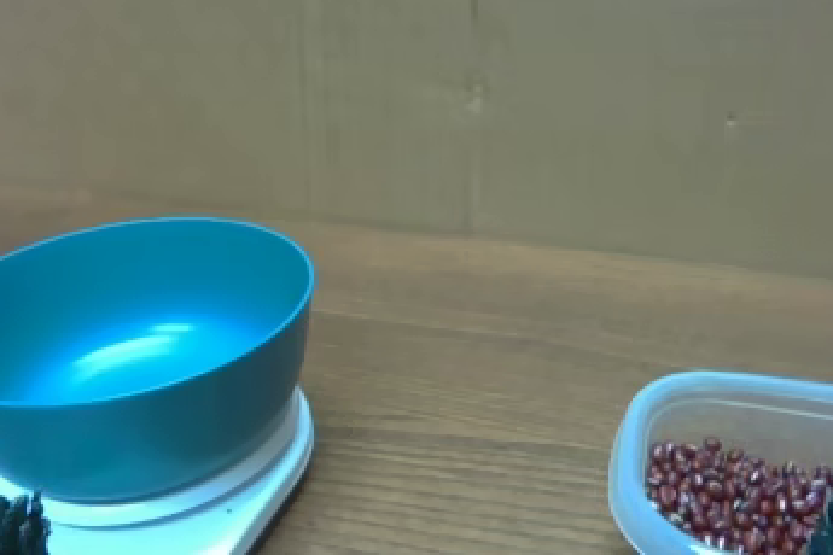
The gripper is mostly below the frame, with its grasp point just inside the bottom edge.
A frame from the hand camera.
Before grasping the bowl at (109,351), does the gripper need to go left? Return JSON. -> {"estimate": true}
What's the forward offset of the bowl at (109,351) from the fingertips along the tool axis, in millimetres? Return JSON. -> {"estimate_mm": 276}
